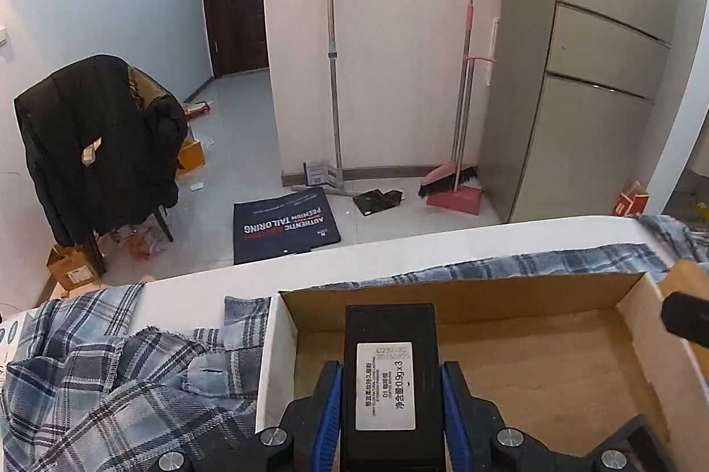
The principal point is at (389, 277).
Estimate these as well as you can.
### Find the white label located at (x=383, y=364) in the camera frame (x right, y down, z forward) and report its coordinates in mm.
(-2, 28, 114)

